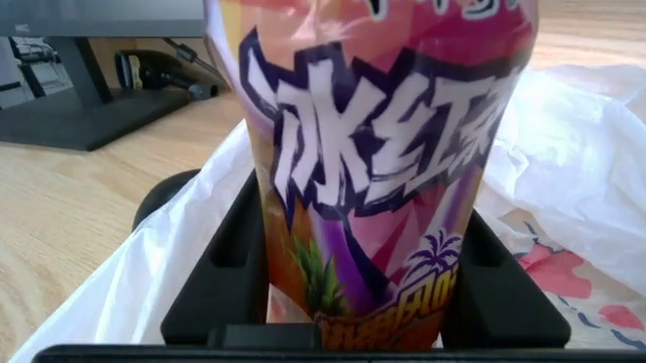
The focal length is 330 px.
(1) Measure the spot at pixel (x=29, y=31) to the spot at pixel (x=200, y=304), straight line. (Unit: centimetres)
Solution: 48.7 cm
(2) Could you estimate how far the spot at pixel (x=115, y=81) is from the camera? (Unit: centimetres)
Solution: 52.7 cm
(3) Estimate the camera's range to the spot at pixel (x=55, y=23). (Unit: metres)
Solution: 0.377 m
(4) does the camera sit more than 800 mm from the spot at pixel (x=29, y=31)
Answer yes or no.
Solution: no
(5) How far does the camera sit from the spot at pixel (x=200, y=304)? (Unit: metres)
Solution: 0.069 m
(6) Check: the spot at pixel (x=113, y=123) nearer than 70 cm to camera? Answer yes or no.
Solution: yes
